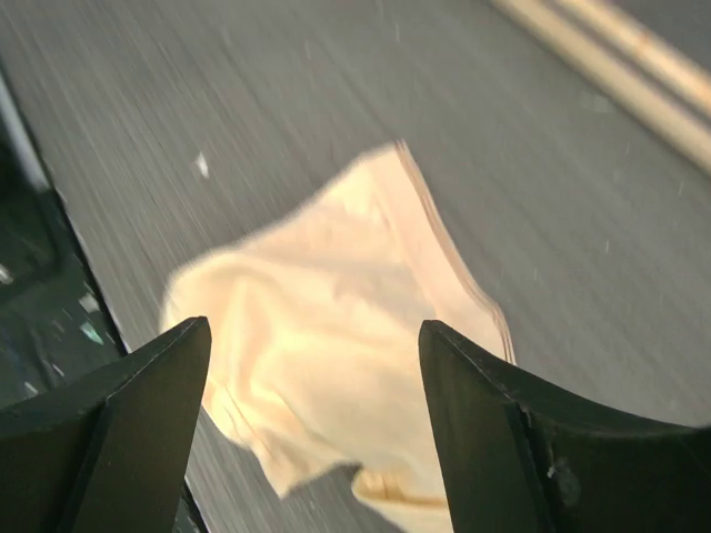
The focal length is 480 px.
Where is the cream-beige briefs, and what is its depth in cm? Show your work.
Pixel: (333, 322)
Endpoints: (233, 442), (488, 296)
Size in pixels = √((488 - 233)² + (442 - 296)²) = 294 px
Physical size ≈ 18.1 cm
Distance from the camera = focal length · physical size / size in pixels = 480 · 18.1 / 294 = 29.6 cm
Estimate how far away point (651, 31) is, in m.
0.371
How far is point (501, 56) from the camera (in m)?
0.369
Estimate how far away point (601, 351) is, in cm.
29.3
